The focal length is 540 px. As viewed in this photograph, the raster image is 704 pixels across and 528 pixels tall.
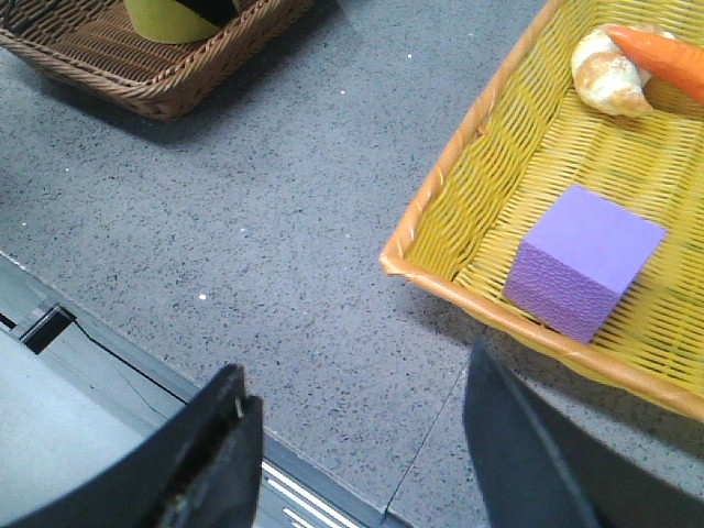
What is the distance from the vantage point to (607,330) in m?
0.344

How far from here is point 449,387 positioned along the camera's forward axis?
1.092 feet

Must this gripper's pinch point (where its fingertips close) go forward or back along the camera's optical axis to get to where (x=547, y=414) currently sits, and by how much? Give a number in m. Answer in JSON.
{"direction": "back", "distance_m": 0.029}

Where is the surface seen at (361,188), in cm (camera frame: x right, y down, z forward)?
(1.0, -5.0, 43.3)

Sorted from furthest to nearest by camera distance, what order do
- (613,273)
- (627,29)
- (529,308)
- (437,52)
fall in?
(437,52) > (627,29) > (529,308) > (613,273)

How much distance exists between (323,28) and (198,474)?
554 mm

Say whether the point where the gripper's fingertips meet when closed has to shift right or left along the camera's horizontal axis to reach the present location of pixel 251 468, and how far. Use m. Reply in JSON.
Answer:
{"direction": "left", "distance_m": 0.022}

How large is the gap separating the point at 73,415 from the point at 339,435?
3.606 ft

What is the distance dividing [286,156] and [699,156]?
0.330 metres

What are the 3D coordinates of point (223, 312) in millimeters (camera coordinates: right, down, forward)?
(-85, 42, 368)

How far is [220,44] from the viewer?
0.439 meters

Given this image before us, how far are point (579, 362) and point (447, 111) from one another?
0.281 m

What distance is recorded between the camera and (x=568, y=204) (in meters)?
0.326

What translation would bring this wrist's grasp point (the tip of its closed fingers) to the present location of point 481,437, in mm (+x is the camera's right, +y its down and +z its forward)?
(22, 3, -13)

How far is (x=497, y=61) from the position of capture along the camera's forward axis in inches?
20.80

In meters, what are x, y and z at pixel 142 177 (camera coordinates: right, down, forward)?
(-0.169, -0.060, 0.446)

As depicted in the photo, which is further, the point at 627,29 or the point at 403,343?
the point at 627,29

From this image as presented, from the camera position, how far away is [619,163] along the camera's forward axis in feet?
1.416

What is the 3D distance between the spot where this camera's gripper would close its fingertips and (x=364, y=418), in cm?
21.8

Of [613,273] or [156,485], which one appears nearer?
[156,485]

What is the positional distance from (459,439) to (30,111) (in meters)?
0.464

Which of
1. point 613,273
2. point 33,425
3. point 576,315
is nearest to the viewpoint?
point 613,273

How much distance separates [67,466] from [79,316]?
93.2cm

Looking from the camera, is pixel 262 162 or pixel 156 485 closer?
pixel 156 485

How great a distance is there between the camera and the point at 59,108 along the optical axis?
0.500 meters

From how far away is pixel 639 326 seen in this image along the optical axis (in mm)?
345

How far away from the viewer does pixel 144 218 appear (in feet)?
1.379
